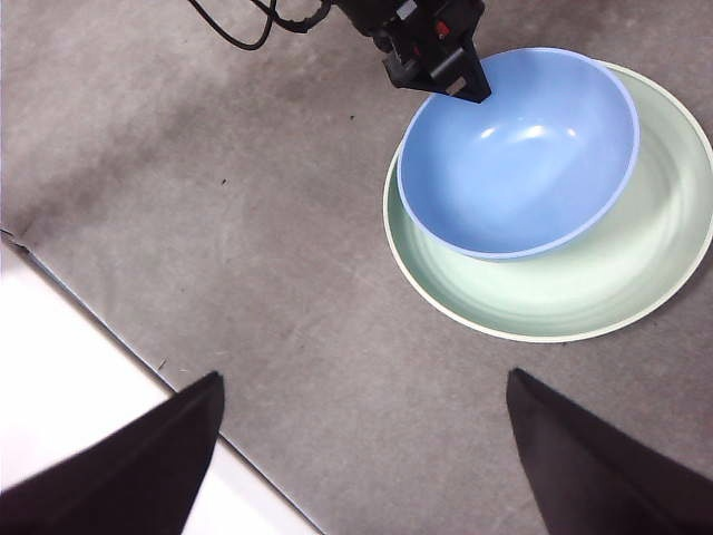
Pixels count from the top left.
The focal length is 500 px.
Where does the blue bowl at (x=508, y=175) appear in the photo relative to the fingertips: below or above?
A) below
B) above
B
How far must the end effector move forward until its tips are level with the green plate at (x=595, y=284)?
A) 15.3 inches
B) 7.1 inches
B
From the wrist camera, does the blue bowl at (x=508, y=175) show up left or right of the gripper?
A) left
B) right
B
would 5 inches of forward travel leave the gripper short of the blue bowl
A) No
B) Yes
B
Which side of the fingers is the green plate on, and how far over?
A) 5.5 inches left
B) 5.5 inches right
B
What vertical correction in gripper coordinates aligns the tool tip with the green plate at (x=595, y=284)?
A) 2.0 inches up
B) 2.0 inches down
B
